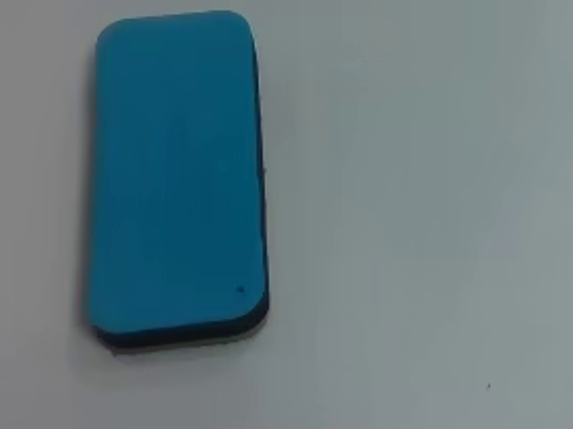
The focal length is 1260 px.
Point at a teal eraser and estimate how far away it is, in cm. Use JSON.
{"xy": [174, 179], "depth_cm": 38.2}
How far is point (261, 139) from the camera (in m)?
0.400
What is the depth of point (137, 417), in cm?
34.8
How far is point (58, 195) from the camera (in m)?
0.377
